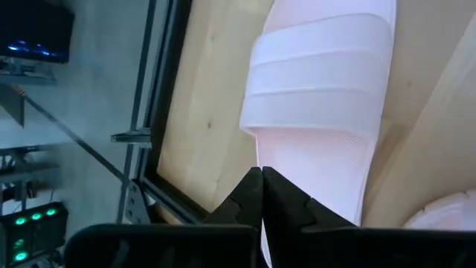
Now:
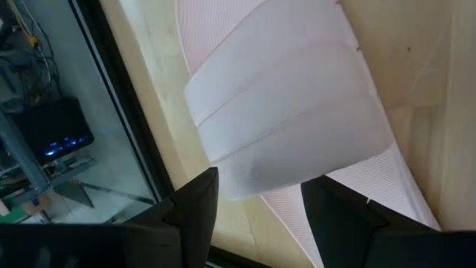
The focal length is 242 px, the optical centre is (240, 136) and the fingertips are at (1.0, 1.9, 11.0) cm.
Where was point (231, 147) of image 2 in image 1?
[268, 90]
